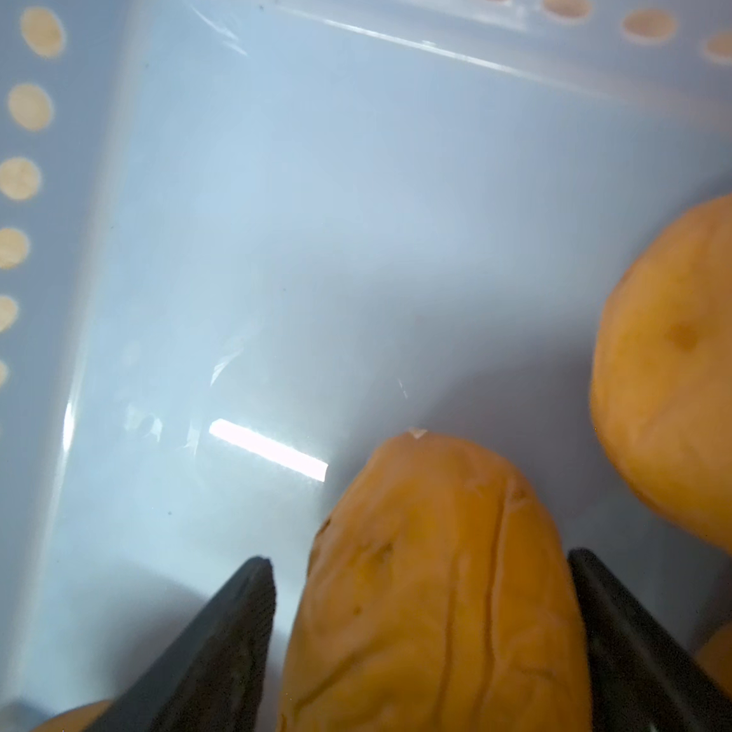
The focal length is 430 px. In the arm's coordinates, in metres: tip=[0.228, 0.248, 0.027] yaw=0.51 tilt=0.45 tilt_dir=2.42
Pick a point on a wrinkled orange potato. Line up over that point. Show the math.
Wrinkled orange potato: at (436, 638)
Going straight down, the gripper lands at: (422, 580)
Offset right in the image ~ 0.007 m
Offset up in the image ~ 0.012 m (measured in the arm's xy plane; from this camera angle, the point appears below the landing spot)
Image right, in the arm's axes = (cos(yaw), sin(yaw)) = (cos(0.51), sin(0.51)) = (0.873, 0.488)
Image up, in the arm's axes = (-sin(yaw), cos(yaw)) = (-0.488, 0.873)
Move = offset right * image right + offset up * image up = 0.007 * (0.873, 0.488) + 0.012 * (-0.488, 0.873) = (0.000, 0.014) m
Goal = tip + move = (0.228, 0.248) + (0.000, 0.014) = (0.228, 0.262) m
Length of the move = sqrt(0.000**2 + 0.014**2) = 0.014 m
Already lined up (within 0.02 m)? 0.014 < 0.02, so yes
